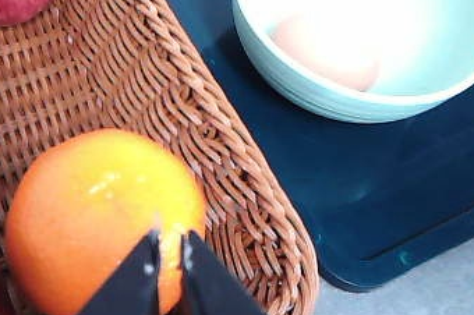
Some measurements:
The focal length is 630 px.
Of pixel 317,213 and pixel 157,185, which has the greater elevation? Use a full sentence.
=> The one that's higher is pixel 157,185.
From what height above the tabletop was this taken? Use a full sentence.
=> The camera is 286 millimeters above the tabletop.
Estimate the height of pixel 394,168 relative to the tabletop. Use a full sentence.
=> Measured up from the tabletop, pixel 394,168 is at 0 millimeters.
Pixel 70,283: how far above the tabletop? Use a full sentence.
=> Measured up from the tabletop, pixel 70,283 is at 63 millimeters.
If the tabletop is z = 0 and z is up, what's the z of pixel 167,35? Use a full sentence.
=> Relative to the tabletop, the height of pixel 167,35 is 65 millimeters.
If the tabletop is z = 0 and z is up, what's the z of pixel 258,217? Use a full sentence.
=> Relative to the tabletop, the height of pixel 258,217 is 59 millimeters.
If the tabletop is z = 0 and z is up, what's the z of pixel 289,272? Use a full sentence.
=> Measured up from the tabletop, pixel 289,272 is at 62 millimeters.
